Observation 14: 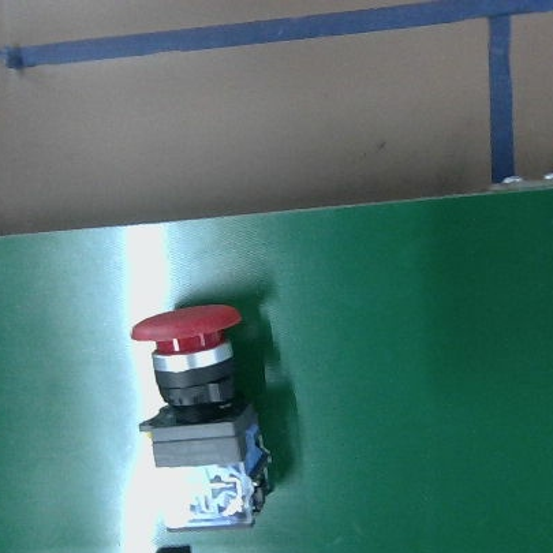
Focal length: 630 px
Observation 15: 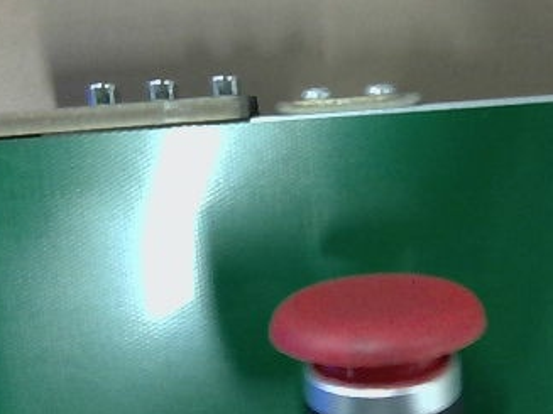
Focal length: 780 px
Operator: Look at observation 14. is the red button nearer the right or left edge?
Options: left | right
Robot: left
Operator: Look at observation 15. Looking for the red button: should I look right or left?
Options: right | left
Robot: right
